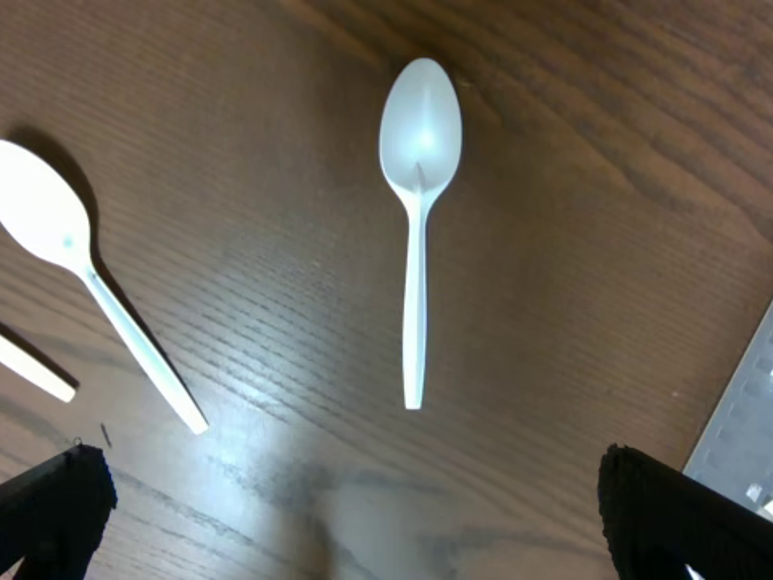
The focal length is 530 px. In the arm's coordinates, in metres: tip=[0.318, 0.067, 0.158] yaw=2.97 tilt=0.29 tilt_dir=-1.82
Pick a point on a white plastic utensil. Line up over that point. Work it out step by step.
White plastic utensil: at (421, 121)
Going straight down, the gripper lands at: (338, 301)
Error right in the picture ≈ 0.038 m
Error up in the picture ≈ 0.086 m
Picture right, in the arm's axes = (cos(yaw), sin(yaw)) = (cos(2.97), sin(2.97)) = (-0.985, 0.171)
Picture up, in the arm's axes = (-sin(yaw), cos(yaw)) = (-0.171, -0.985)
Move = error right × picture right + error up × picture up = 0.038 × (-0.985, 0.171) + 0.086 × (-0.171, -0.985) = (-0.052, -0.078) m
Target = tip + move = (0.318, 0.067) + (-0.052, -0.078) = (0.266, -0.011) m
Length of the move = √((-0.052)² + (-0.078)²) = 0.094 m
Lined up before the move (within 0.02 m)? 0.094 ≥ 0.02, so no
